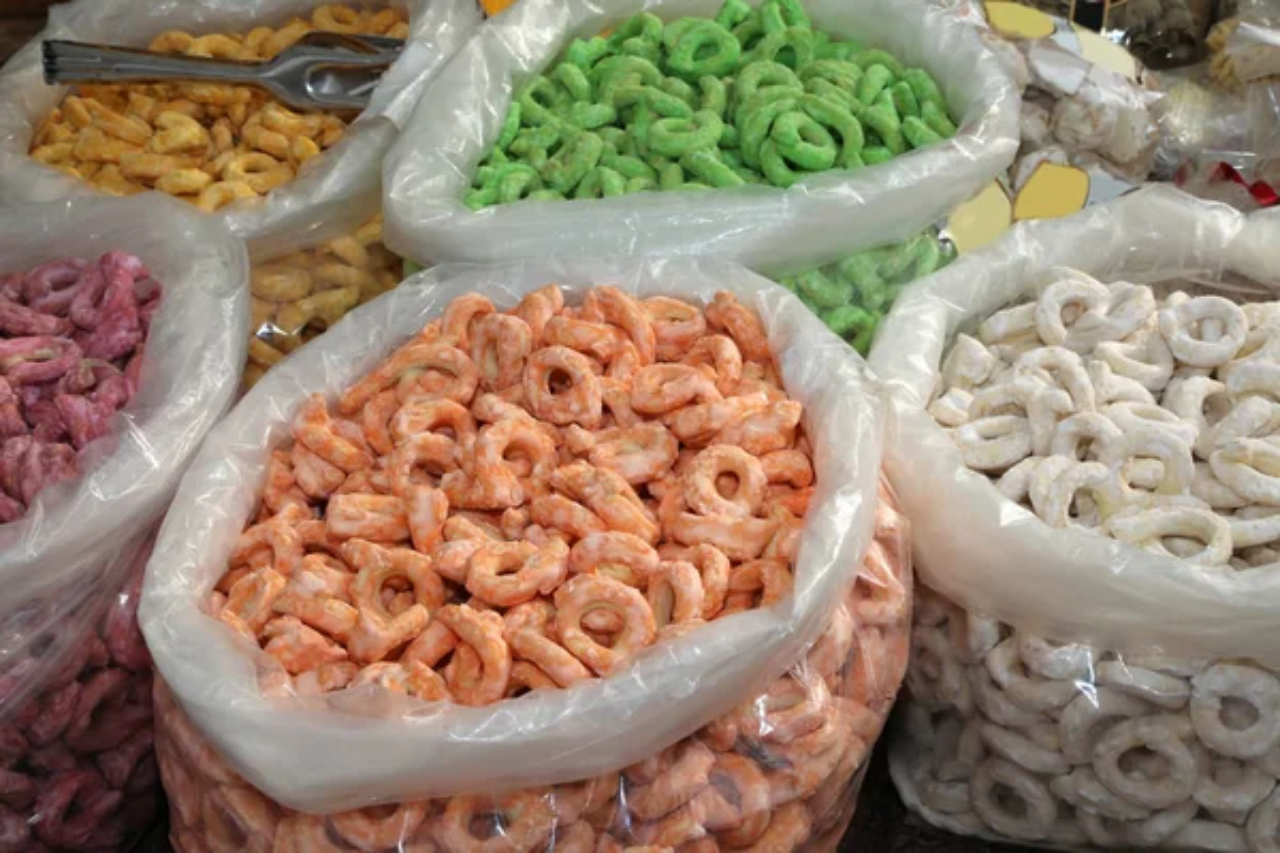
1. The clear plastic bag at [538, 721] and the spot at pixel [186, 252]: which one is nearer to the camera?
the clear plastic bag at [538, 721]
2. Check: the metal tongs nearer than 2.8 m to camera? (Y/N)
Y
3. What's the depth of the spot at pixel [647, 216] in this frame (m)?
~1.30 m
